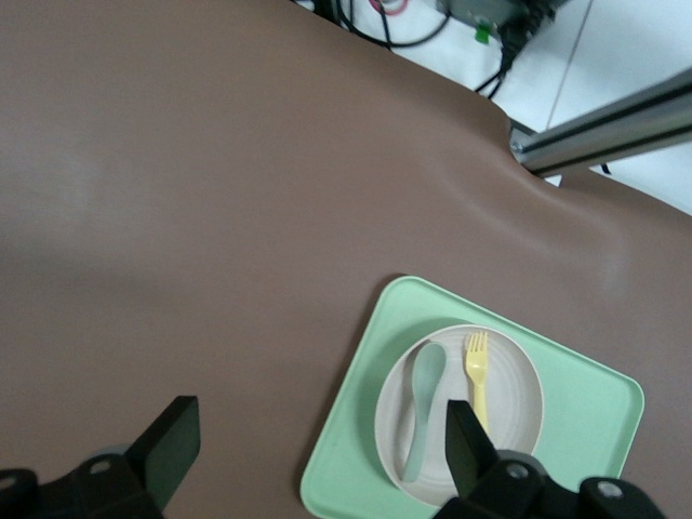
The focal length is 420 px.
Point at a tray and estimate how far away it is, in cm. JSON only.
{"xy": [591, 402], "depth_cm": 50.9}
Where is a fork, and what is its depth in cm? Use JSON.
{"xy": [477, 343], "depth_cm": 46.0}
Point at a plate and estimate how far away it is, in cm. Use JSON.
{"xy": [513, 384], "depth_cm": 47.4}
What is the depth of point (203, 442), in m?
0.406
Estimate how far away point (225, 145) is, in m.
0.408
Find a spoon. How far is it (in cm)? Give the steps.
Location: (430, 359)
Endpoints: (402, 480), (434, 343)
Span in the image = √((434 − 402)² + (480 − 343)²) = 141 px
Physical span ≈ 14.7 cm
Depth = focal length × physical span / span in the image = 420 × 14.7 / 141 = 43.8 cm
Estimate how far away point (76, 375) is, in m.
0.378
